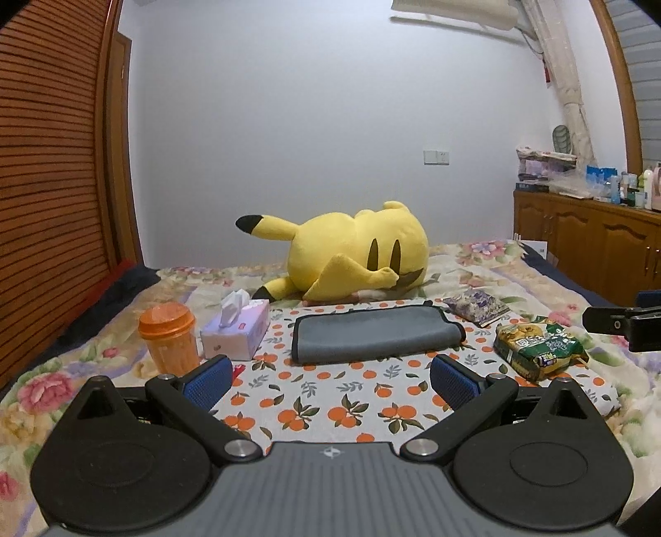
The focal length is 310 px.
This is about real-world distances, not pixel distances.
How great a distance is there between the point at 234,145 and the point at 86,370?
5.260ft

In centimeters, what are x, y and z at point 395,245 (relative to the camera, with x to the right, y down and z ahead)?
(16.1, -10.4, 78.2)

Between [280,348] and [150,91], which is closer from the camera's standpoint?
[280,348]

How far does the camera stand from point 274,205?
1.80 m

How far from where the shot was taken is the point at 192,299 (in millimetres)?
828

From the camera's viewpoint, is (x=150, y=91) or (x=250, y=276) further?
(x=150, y=91)

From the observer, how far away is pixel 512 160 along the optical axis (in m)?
1.74

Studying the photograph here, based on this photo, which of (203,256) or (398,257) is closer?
(398,257)

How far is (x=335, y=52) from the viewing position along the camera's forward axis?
149.8 centimetres

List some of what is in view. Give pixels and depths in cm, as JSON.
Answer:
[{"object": "printed fabric sheet", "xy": [331, 397], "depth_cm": 40.8}, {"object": "grey towel", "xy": [374, 335], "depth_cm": 54.2}, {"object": "orange cup", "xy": [170, 343], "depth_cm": 34.9}, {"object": "yellow toy", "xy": [355, 252], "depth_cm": 78.5}]

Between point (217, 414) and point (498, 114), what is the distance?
88.42 inches

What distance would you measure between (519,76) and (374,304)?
7.044ft

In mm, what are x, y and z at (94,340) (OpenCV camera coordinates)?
(-533, 121, 524)

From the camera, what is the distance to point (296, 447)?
0.06m

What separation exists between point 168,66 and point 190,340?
206.8cm

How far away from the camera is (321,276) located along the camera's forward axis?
73.0 cm

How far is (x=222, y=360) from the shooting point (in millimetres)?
131

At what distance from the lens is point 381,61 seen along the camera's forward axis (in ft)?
5.01
